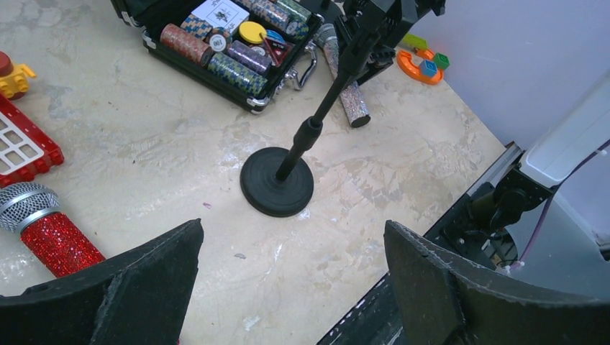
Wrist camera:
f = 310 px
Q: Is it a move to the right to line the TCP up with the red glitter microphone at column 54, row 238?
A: No
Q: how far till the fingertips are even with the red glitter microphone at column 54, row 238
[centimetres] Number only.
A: 7.0
